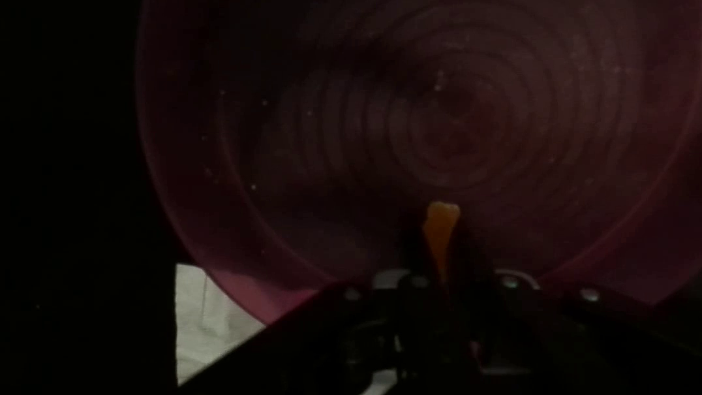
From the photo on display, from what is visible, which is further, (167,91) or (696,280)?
(696,280)

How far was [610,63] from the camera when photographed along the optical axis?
149mm

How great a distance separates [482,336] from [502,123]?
70mm

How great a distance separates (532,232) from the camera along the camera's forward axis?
0.176m

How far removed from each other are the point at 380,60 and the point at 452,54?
0.022 m

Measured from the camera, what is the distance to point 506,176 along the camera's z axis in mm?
166

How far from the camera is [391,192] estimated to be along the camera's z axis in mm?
168

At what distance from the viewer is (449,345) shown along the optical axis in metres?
0.094

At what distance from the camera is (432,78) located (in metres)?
0.150

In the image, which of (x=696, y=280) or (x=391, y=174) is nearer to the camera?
(x=391, y=174)

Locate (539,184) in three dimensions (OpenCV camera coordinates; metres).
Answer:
(0.066, -0.004, 0.168)

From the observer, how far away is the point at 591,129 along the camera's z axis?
0.159 metres

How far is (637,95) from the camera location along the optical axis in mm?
154

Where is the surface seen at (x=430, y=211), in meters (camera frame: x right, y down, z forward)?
(0.028, 0.005, 0.170)

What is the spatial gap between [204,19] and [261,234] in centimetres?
7.3

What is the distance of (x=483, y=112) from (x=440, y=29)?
0.099 ft

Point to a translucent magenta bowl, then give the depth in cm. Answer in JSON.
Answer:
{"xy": [155, 140], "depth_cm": 14.9}
